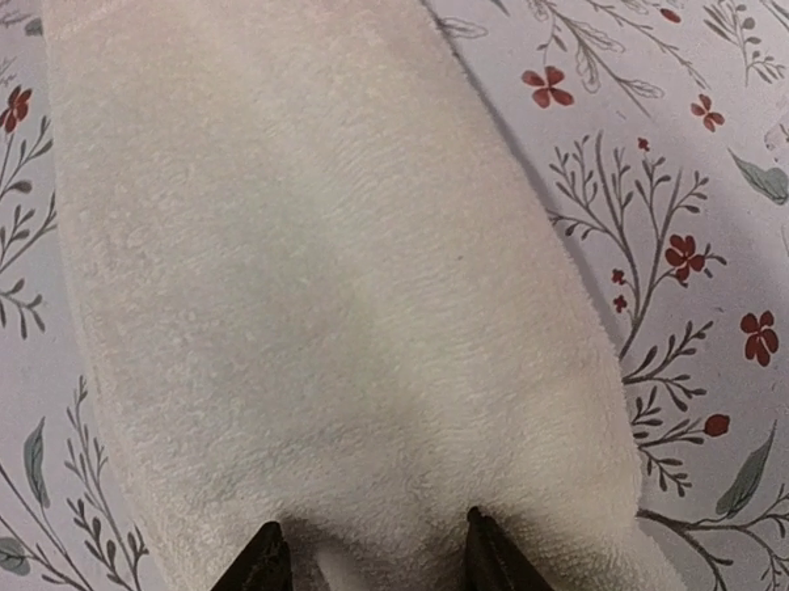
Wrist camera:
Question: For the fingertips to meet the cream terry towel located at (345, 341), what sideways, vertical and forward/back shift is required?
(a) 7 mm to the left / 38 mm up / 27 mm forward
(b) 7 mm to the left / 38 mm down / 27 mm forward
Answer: (a) 7 mm to the left / 38 mm up / 27 mm forward

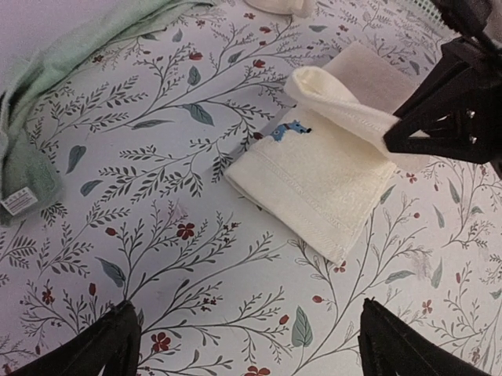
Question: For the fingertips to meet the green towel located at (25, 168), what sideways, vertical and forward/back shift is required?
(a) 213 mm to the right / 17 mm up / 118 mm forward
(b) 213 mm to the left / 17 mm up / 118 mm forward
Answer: (b) 213 mm to the left / 17 mm up / 118 mm forward

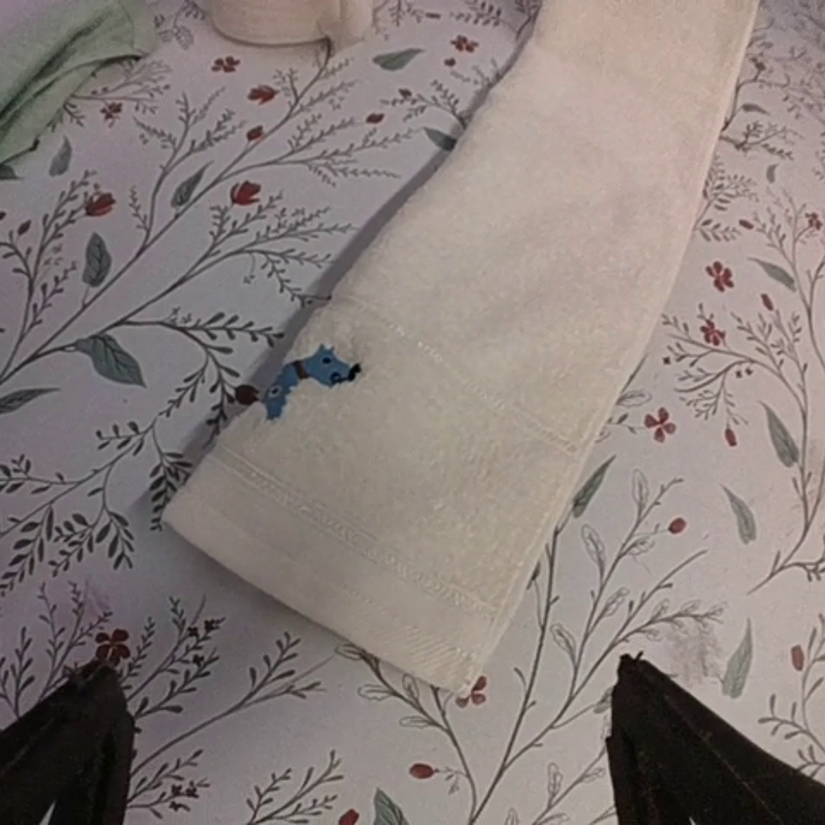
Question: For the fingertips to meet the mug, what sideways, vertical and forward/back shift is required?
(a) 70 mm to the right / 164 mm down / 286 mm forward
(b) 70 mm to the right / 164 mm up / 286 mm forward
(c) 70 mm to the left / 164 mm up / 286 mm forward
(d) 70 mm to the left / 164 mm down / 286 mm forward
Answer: (c) 70 mm to the left / 164 mm up / 286 mm forward

